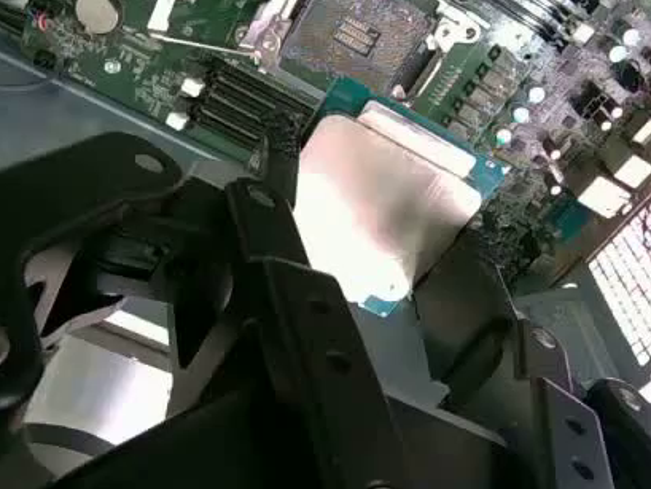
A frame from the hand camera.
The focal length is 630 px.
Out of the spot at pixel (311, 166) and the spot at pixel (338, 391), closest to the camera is the spot at pixel (338, 391).
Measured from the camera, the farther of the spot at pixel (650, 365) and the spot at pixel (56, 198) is the spot at pixel (650, 365).
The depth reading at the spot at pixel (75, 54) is 314 mm.
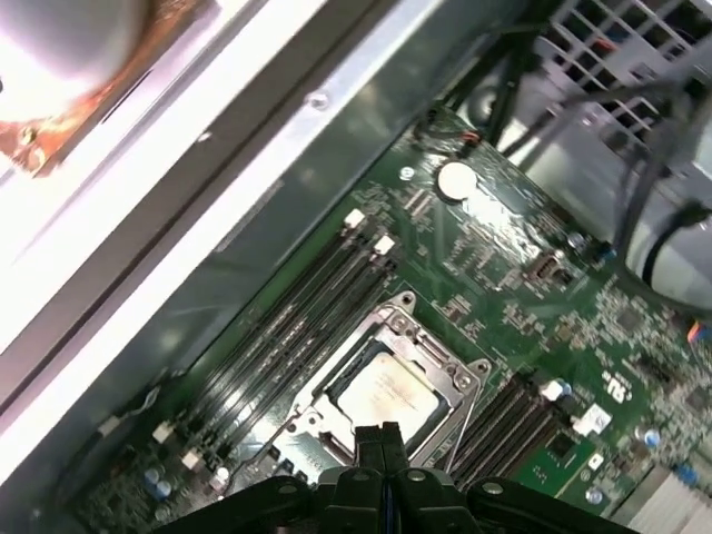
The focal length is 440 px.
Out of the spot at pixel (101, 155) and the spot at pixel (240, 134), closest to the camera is the spot at pixel (240, 134).
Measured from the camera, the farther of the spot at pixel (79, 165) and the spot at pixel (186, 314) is the spot at pixel (79, 165).
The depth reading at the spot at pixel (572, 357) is 242 mm.
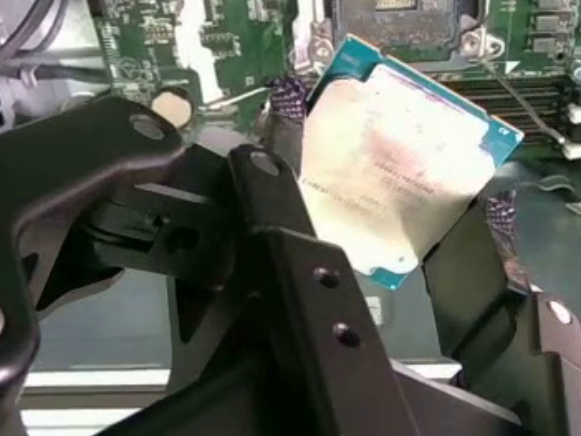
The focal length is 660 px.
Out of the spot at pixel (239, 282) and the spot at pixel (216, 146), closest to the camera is the spot at pixel (239, 282).
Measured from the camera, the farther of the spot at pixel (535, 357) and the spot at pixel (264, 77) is the spot at pixel (264, 77).
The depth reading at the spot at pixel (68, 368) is 238 mm.
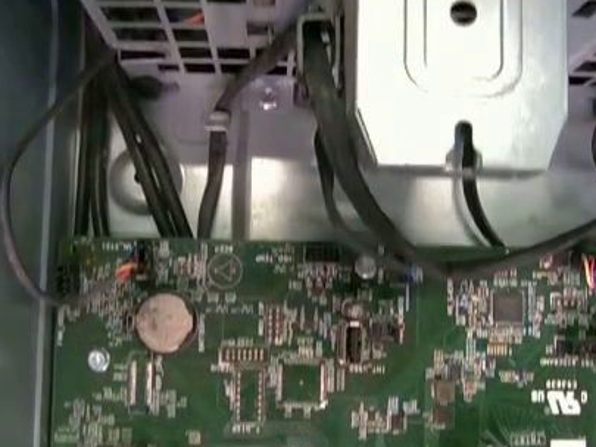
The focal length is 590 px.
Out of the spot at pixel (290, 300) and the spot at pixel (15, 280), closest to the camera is the spot at pixel (15, 280).
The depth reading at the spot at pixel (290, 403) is 203 mm.
